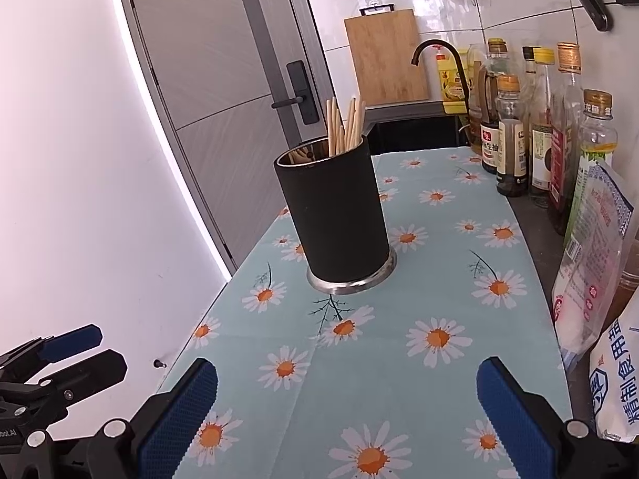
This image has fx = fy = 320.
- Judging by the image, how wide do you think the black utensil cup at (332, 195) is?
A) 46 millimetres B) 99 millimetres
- B) 99 millimetres
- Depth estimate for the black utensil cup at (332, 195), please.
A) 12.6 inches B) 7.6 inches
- A) 12.6 inches
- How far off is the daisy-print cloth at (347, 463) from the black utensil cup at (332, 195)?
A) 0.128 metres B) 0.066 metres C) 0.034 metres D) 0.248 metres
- D) 0.248 metres
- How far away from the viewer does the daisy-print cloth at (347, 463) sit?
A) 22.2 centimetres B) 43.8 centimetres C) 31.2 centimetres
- A) 22.2 centimetres
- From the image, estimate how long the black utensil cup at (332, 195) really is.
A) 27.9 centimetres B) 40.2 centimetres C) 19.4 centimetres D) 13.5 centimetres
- C) 19.4 centimetres
